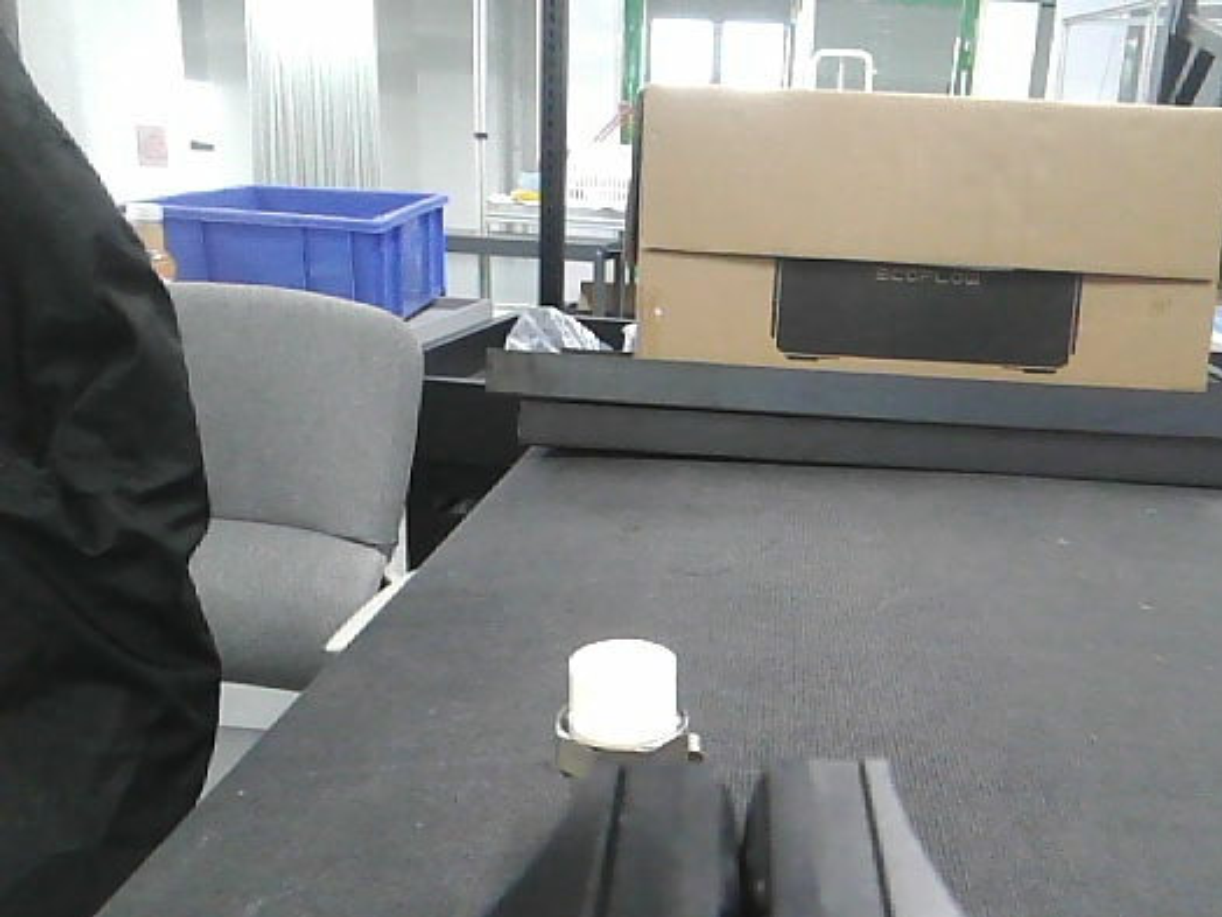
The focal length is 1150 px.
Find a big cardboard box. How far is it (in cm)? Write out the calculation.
Position in the image: (836, 232)
Edge pixels: (637, 222), (1220, 251)
Apparent span = √((1220 - 637)² + (251 - 222)²) = 584 px
Real span ≈ 44.0 cm
Depth = focal length × real span / apparent span = 1150 × 44.0 / 584 = 86.6 cm
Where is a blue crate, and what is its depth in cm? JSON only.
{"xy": [369, 246], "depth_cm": 130.5}
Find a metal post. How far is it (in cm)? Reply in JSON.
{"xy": [563, 80], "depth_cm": 182.4}
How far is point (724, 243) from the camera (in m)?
0.865
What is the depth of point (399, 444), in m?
1.037
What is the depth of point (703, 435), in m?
0.890
